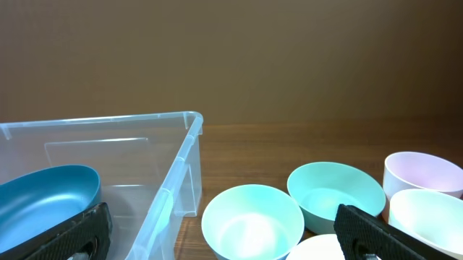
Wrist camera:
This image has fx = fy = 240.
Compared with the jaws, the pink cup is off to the right.
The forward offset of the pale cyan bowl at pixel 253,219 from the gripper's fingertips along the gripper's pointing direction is 174 millimeters.
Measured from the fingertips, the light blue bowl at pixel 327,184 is 315 millimeters away.
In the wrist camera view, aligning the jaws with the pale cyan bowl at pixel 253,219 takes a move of 33 millimeters right and 179 millimeters down.
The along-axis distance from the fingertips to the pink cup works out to 186 millimeters.
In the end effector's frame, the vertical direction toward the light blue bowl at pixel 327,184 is down.
